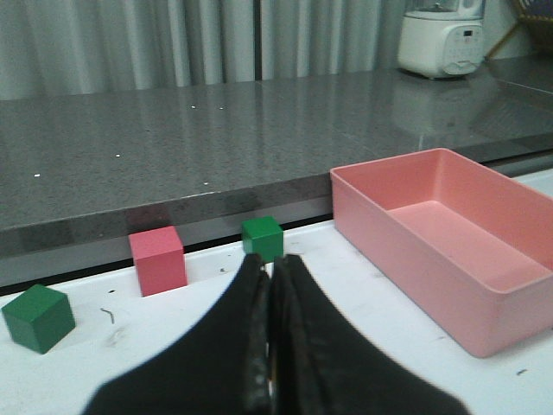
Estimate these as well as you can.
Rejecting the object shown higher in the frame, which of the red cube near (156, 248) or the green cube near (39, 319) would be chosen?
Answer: the green cube
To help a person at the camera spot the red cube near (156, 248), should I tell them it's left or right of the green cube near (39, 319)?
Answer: right
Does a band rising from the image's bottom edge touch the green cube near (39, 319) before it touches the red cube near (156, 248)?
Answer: yes
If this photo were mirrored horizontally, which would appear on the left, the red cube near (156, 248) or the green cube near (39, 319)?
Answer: the red cube
